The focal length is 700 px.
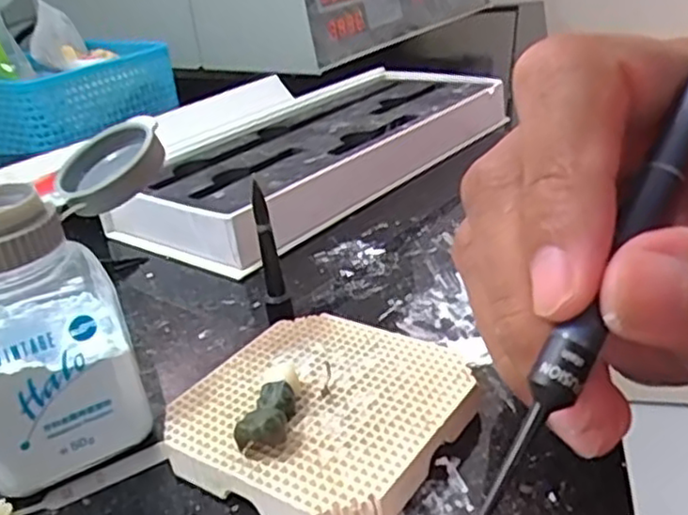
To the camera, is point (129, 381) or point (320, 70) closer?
point (129, 381)

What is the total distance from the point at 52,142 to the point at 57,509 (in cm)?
36.4

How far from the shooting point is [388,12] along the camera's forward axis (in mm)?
629

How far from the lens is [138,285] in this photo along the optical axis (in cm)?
27.2

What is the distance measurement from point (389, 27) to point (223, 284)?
433 mm

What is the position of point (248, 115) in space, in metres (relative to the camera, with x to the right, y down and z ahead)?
(-0.065, -0.098, 0.483)

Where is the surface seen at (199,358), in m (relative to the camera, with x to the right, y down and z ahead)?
(-0.046, 0.032, 0.222)

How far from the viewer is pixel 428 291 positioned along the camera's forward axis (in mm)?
242

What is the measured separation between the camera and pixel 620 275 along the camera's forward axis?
4.52 inches

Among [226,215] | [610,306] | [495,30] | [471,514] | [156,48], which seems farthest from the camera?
[495,30]

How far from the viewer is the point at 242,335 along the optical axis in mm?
230

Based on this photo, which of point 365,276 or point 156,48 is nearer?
point 365,276

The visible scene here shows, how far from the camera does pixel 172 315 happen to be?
0.810 feet

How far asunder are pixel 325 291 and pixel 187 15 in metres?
0.594

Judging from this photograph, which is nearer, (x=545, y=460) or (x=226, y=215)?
(x=545, y=460)

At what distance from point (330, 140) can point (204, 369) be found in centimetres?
15.4

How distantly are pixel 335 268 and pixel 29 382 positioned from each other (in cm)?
12.9

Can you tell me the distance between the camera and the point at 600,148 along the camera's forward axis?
0.120 metres

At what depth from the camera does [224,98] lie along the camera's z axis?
47.7cm

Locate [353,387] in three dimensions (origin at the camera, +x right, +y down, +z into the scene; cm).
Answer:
(0.3, 3.4, 18.1)

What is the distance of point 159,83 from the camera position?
1.760 ft

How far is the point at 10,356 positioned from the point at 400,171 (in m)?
0.214

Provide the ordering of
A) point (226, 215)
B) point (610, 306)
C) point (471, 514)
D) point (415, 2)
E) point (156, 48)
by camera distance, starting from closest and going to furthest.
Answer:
point (610, 306) < point (471, 514) < point (226, 215) < point (156, 48) < point (415, 2)
